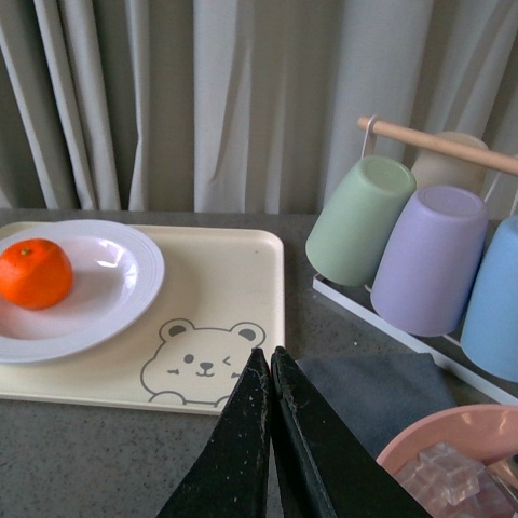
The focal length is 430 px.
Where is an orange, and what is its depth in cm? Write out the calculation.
Pixel: (31, 272)
Edges: (7, 248), (60, 300)
Size in the image = sqrt((60 - 7)^2 + (300 - 248)^2) = 74 px
Physical size ≈ 7.4 cm
Distance from the camera = focal length * physical size / size in the image = 430 * 7.4 / 74 = 43.0 cm
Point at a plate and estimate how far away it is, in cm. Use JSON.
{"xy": [118, 263], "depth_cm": 49.3}
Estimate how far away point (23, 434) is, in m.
0.34
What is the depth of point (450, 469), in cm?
23.1
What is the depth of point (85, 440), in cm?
33.2
